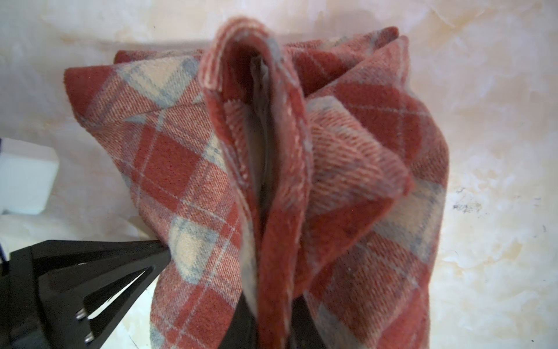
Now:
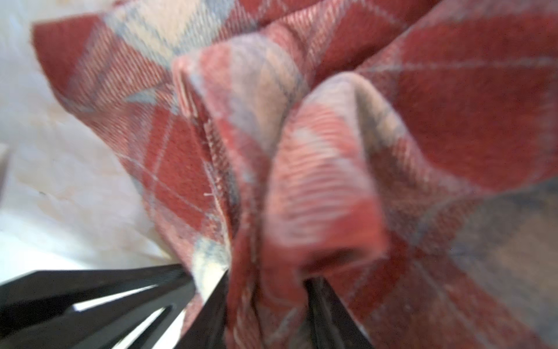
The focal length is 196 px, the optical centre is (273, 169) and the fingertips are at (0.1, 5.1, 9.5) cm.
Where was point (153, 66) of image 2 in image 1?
[146, 100]
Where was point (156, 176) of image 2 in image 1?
[143, 174]
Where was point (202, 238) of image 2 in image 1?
[177, 217]
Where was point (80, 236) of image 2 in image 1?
[65, 225]
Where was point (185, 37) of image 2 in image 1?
[168, 84]
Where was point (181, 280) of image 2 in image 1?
[160, 249]
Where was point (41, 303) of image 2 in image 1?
[59, 258]
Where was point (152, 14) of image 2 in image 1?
[148, 70]
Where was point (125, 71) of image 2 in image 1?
[126, 102]
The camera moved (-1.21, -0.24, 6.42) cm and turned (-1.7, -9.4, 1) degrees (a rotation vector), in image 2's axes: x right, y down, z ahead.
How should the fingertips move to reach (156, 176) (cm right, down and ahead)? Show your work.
In image 1: (143, 174)
Lens distortion: small
Without the rotation = (143, 174) rotated by (1.7, 9.4, -1) degrees = (185, 170)
Parallax in x = 185 - 156 = 29 px
Pixels from centre = 185 - 273 = -88 px
Depth = (focal length * move right - pixels from centre * move ahead) / parallax = (196 * (-1.21) - (-88) * 6.42) / 29 = (-237.16 - (-564.96)) / 29 = 327.8 / 29 = 11.3 cm
Right of the camera = (x - centre x) * depth / focal length = (156 - 273) * 11.3 / 196 = -6.7 cm
Down from the camera = (y - centre y) * depth / focal length = (176 - 169) * 11.3 / 196 = 0.4 cm
From the fingertips = (right, down, depth) - fingertips = (-6.7, 0.4, 11.3) - (0.1, 5.1, 9.5) = (-6.8, -4.7, 1.8) cm
Between the fingers? no
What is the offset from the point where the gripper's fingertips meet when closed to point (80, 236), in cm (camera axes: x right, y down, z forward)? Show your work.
In image 1: (65, 225)
Lens distortion: small
Without the rotation = (65, 225) rotated by (1.7, 9.4, -1) degrees = (126, 214)
Parallax in x = 126 - 80 = 46 px
Pixels from centre = 126 - 273 = -147 px
Depth = (focal length * move right - pixels from centre * move ahead) / parallax = (196 * (-1.21) - (-147) * 6.42) / 46 = (-237.16 - (-943.74)) / 46 = 706.58 / 46 = 15.4 cm
Right of the camera ≈ -15.2 cm
Down from the camera ≈ 4.9 cm
From the fingertips = (right, down, depth) - fingertips = (-15.2, 4.9, 15.4) - (0.1, 5.1, 9.5) = (-15.3, -0.2, 5.9) cm
Between the fingers? no
